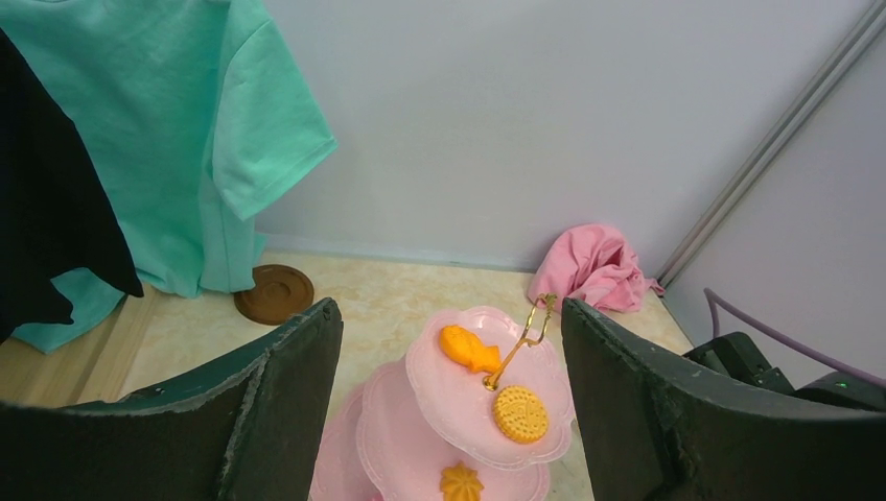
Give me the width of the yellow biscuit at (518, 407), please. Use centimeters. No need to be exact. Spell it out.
five centimetres
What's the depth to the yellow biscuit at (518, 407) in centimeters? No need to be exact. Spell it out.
thirty-seven centimetres
